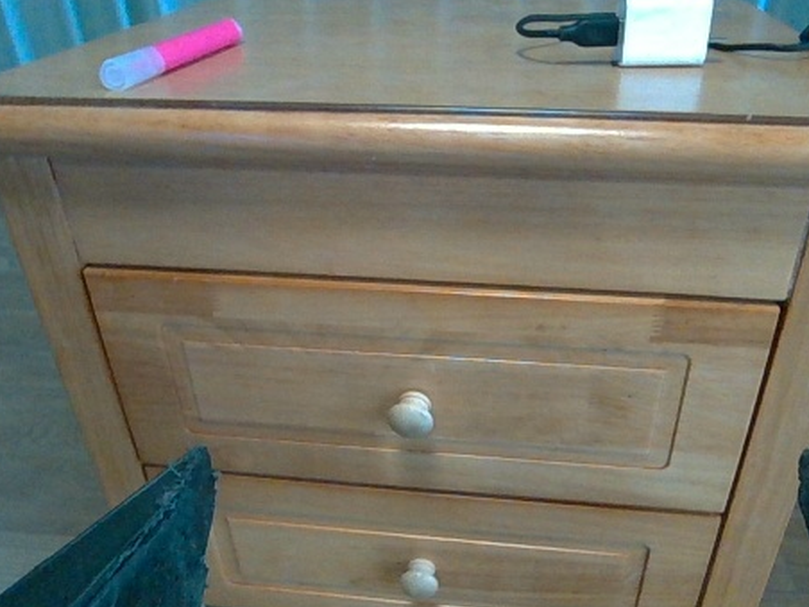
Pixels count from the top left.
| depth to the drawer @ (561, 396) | 39.3 centimetres |
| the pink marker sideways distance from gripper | 16.2 centimetres to the left |
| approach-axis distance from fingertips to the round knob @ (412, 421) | 23.5 centimetres |
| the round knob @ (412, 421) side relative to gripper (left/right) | left |
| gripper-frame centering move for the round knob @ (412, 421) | 2.2 centimetres to the left, 18.4 centimetres down |
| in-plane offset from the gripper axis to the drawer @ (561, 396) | 6.0 centimetres to the right, 17.0 centimetres down |
